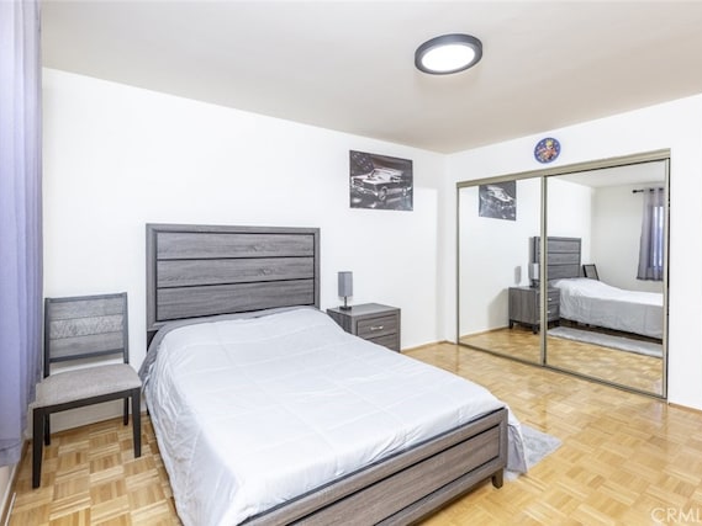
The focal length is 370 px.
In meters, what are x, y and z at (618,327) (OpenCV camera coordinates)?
(2.57, 0.62, 3.54)

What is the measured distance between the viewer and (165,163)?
299 centimetres

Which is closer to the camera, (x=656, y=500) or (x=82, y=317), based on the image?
(x=656, y=500)

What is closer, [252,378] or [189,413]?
[189,413]

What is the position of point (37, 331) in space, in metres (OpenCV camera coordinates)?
(-1.66, 0.37, 1.98)

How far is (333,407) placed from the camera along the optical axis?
5.94ft

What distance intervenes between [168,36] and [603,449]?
3712 mm

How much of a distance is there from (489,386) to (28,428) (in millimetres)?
3616

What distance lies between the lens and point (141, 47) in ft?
7.46

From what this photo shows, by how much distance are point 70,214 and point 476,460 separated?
3062mm

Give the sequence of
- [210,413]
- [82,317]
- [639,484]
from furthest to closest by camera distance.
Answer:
[82,317]
[639,484]
[210,413]

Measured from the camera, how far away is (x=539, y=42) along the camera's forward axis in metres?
2.17

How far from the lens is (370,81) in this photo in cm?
272

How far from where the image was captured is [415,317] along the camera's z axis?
470 cm

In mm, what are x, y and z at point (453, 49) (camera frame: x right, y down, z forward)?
(599, -1249, 2169)

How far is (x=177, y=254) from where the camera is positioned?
2.96 m

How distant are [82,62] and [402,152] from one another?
314 centimetres

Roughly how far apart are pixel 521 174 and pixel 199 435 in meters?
3.93

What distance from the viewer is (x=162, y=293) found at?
2916 millimetres

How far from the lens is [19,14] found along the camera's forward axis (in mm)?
1290

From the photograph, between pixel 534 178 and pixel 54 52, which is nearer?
pixel 54 52

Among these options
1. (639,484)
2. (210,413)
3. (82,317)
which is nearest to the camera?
(210,413)

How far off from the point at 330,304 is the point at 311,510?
259 cm
